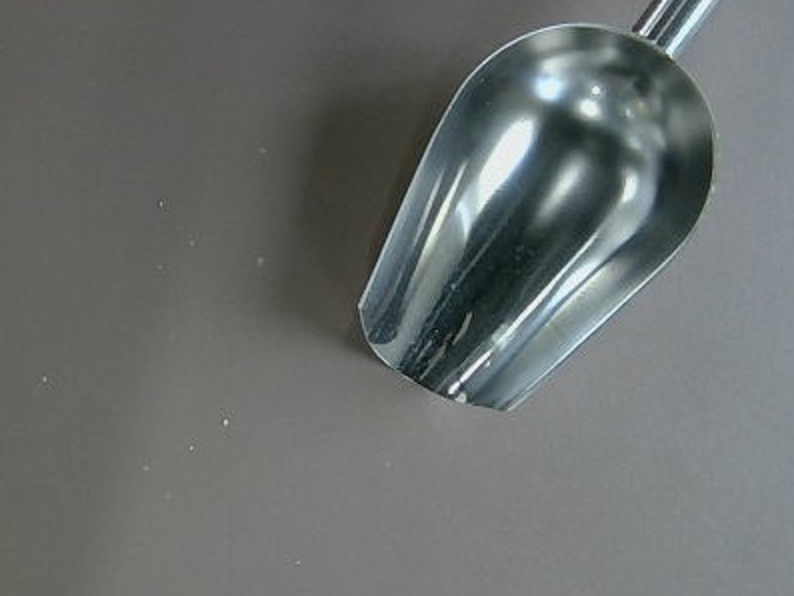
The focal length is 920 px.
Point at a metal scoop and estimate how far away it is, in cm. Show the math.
Location: (551, 215)
Edge pixels: (510, 42), (712, 143)
Apparent size = √((712 - 510)² + (143 - 42)²) = 226 px
Actual size ≈ 7.8 cm
Depth = focal length × actual size / apparent size = 920 × 7.8 / 226 = 31.8 cm
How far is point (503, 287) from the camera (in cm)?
33.9
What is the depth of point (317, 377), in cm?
35.6
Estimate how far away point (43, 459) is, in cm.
35.0
